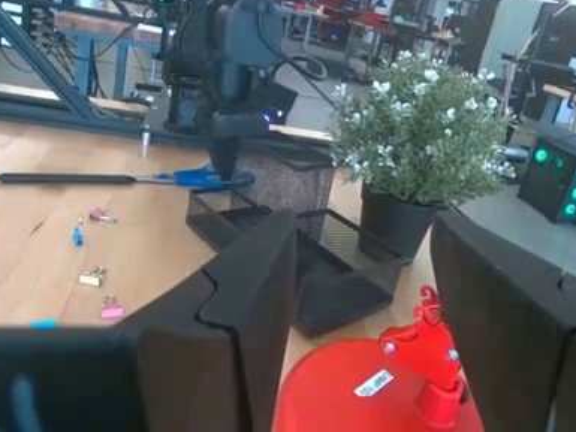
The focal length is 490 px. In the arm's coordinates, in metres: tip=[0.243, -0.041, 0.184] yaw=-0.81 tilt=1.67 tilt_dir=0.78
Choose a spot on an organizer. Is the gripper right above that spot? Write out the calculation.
Organizer: at (335, 287)
Spot straight below the gripper: below the picture
Gap right in the picture ≈ 0.038 m
Gap up in the picture ≈ 0.258 m
Picture right, in the arm's axes = (cos(yaw), sin(yaw)) = (cos(-0.81), sin(-0.81)) = (0.689, -0.724)
Picture up, in the arm's axes = (-sin(yaw), cos(yaw)) = (0.724, 0.689)
Move = gap right * picture right + gap up * picture up = 0.038 * (0.689, -0.724) + 0.258 * (0.724, 0.689) = (0.213, 0.150) m
Goal = tip + move = (0.243, -0.041) + (0.213, 0.150) = (0.456, 0.109) m
Length of the move = sqrt(0.213^2 + 0.150^2) = 0.261 m
Lined up (within 0.02 m)? 0.261 >= 0.02, so no
